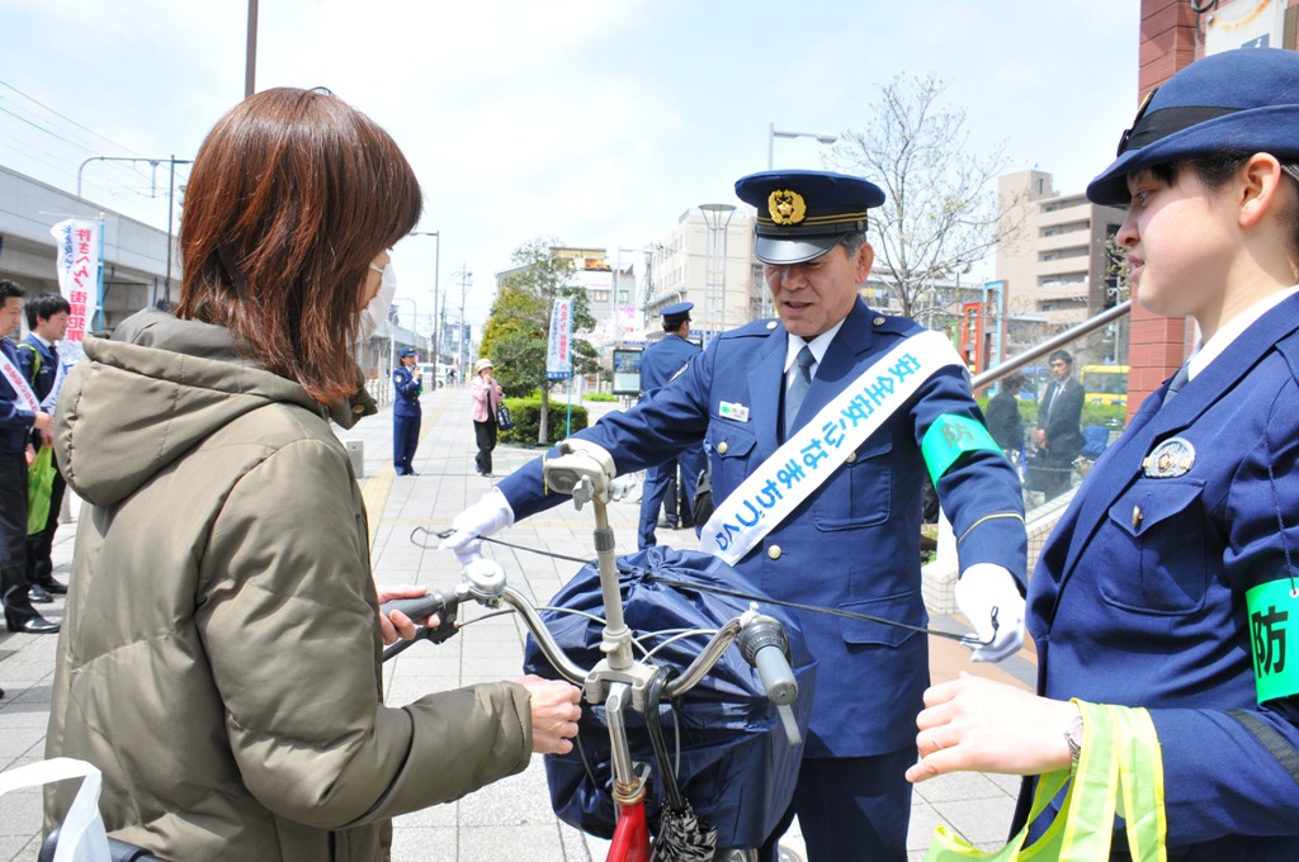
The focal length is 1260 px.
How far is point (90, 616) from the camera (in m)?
1.733
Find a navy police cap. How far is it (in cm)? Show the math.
Pixel: (806, 212)
Edge pixels: (757, 218), (883, 200)
Size in the image = √((883 − 757)² + (218 − 200)²) = 127 px
Actual size ≈ 27.4 cm
Depth = focal length × actual size / size in the image = 1260 × 27.4 / 127 = 271.8 cm
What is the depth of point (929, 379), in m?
2.638
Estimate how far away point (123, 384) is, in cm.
171.2
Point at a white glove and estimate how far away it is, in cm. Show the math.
Pixel: (986, 601)
Edge pixels: (979, 562), (1005, 657)
Size in the image = √((1005 − 979)² + (657 − 562)²) = 98 px
Actual size ≈ 16.7 cm
Depth = focal length × actual size / size in the image = 1260 × 16.7 / 98 = 214.7 cm
